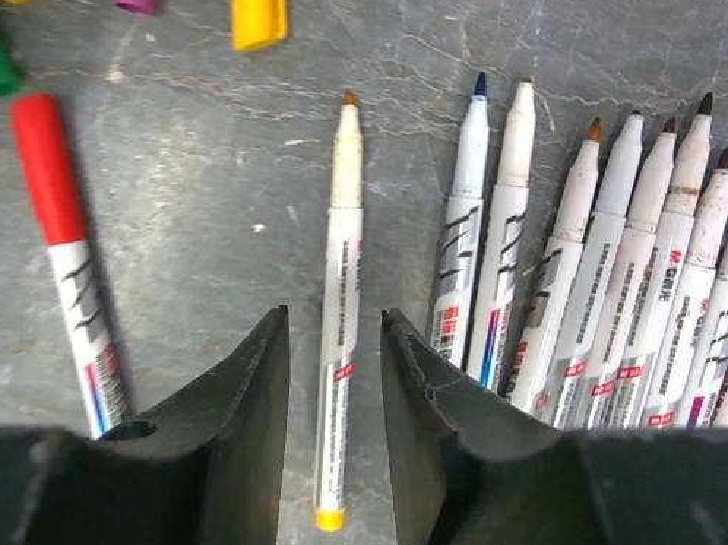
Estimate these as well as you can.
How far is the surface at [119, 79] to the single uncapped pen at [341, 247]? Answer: roughly 0.081 m
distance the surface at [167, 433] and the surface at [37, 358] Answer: roughly 0.126 m
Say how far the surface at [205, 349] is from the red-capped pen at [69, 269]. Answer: roughly 0.046 m
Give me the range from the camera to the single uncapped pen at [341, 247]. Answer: roughly 0.160 m
